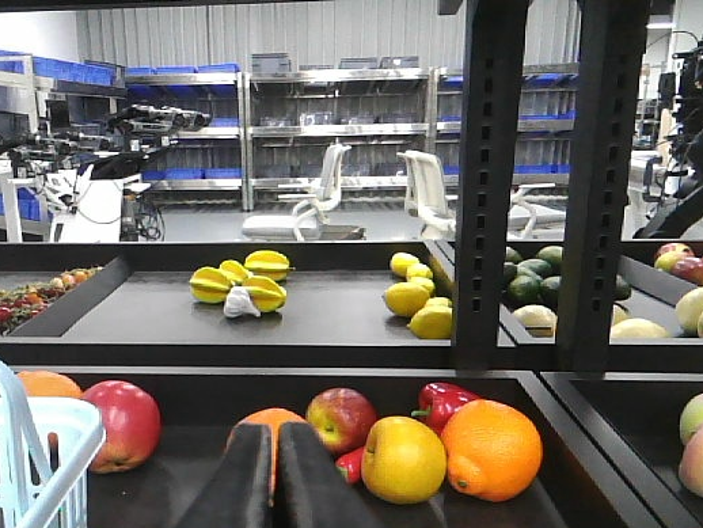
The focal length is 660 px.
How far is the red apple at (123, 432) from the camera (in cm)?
70.4
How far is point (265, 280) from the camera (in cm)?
128.9
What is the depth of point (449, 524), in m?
0.633
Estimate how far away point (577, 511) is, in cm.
60.9
